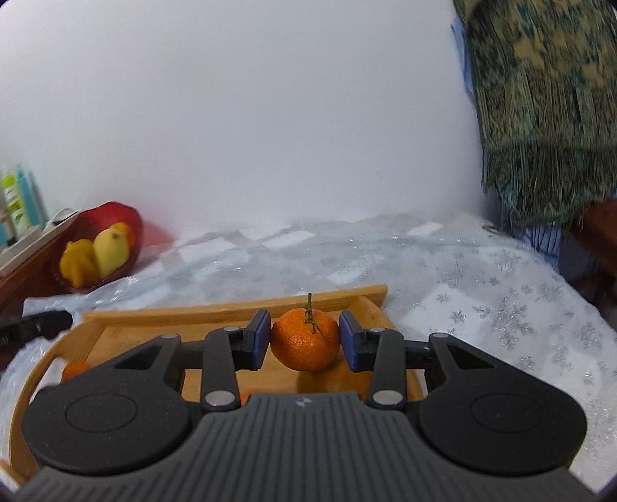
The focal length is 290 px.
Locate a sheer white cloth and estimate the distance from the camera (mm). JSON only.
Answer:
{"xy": [501, 309], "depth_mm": 240}

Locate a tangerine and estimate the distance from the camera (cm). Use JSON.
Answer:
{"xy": [305, 340], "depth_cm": 12.8}

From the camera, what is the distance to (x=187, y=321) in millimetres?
284

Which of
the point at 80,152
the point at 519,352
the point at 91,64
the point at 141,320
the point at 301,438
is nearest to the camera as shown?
the point at 301,438

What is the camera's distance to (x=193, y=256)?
482 mm

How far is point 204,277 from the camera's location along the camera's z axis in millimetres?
399

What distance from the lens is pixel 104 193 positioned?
56.1 cm

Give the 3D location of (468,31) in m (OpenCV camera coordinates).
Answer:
(0.305, -0.406, 0.360)

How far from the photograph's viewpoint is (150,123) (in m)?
0.49

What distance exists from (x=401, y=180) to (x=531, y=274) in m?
0.33

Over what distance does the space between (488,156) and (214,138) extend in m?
0.53

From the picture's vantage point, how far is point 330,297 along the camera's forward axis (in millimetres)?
271

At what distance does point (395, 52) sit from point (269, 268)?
0.45 metres

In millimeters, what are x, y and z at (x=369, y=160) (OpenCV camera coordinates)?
(122, -167, 534)

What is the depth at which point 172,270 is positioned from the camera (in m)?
0.43

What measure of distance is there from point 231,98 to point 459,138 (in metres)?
0.46

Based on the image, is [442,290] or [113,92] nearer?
[442,290]

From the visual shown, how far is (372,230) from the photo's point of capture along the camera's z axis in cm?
47.2

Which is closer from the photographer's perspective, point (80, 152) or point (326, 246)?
point (326, 246)
